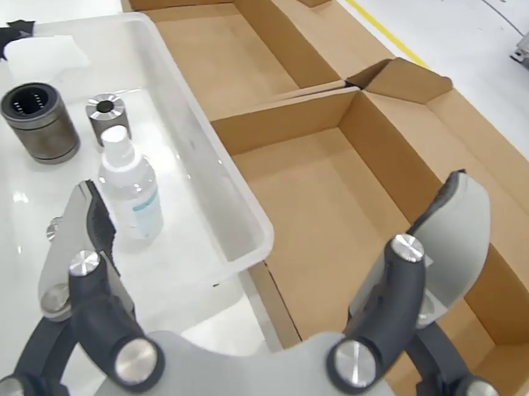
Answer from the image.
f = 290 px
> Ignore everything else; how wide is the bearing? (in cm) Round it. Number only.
5
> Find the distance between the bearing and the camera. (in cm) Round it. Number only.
26
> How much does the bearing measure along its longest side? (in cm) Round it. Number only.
8
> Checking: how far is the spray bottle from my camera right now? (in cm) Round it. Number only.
21
